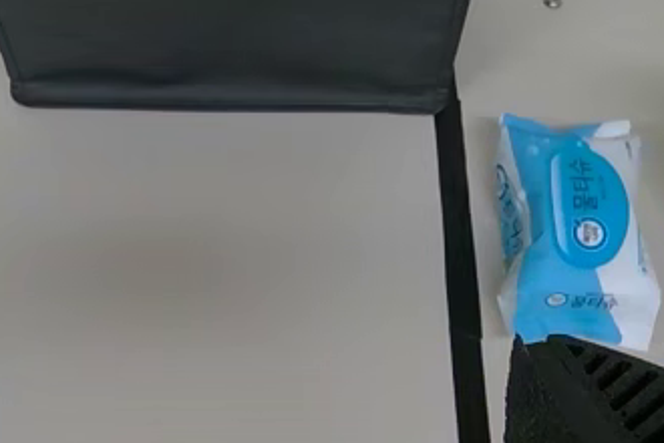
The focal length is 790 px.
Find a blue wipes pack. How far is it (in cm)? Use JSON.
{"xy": [580, 274], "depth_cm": 43.6}
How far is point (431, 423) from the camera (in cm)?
44.9
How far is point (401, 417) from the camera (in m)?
0.450
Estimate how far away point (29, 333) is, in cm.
46.8
